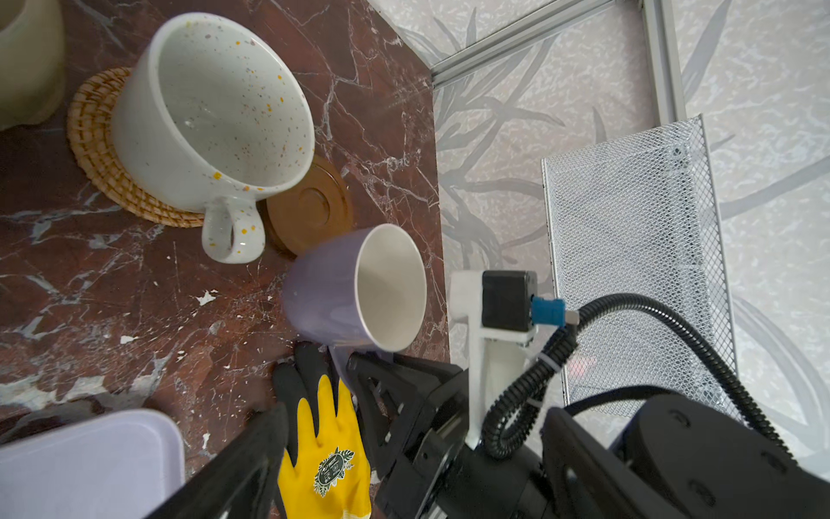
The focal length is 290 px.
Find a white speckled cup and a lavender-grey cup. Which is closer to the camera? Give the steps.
White speckled cup: at (210, 113), depth ≈ 22.9 cm
Lavender-grey cup: at (331, 297), depth ≈ 19.3 cm
Compare the depths: 19.3 < 22.9
Answer: lavender-grey cup
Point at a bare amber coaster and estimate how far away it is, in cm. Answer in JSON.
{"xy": [310, 210], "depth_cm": 31.0}
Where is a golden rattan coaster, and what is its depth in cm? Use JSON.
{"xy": [94, 148], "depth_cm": 18.2}
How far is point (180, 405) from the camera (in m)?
0.21
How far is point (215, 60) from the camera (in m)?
0.18
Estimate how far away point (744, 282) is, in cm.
40.4
